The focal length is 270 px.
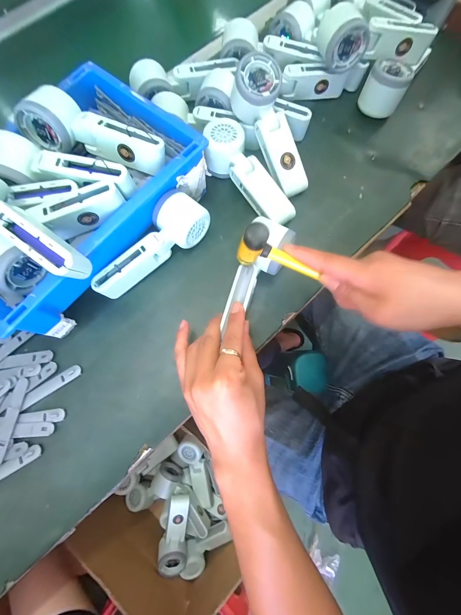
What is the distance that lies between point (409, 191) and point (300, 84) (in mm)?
233

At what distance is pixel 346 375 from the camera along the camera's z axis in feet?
1.58

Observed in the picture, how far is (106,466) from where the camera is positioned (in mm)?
308

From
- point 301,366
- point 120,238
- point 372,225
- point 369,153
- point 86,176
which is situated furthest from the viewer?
point 301,366

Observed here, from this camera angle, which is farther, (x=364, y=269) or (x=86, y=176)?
(x=86, y=176)

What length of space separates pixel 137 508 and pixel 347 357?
0.60 metres

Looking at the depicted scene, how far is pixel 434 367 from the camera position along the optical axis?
0.44 metres

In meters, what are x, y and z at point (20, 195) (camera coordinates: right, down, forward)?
(-0.231, -0.123, 0.297)

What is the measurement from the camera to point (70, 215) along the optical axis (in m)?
0.29

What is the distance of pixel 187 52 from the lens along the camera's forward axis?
5.504 ft

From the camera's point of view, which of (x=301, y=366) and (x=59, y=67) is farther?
(x=59, y=67)

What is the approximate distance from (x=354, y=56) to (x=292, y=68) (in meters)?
0.09

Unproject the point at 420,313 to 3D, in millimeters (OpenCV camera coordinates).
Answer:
(173, 6, 245)

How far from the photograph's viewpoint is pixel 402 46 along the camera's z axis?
39.5 centimetres

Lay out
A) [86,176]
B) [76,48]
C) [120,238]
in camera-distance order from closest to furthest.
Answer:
1. [86,176]
2. [120,238]
3. [76,48]

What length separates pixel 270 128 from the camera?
354mm

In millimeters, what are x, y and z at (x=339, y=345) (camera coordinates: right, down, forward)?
(210, 73, 519)

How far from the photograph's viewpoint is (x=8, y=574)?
279 mm

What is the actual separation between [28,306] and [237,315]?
21.0 centimetres

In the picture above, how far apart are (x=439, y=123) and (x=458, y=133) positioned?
0.104 feet

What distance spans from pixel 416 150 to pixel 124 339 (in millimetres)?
517

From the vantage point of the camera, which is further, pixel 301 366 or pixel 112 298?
pixel 301 366

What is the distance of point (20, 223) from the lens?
0.791 feet
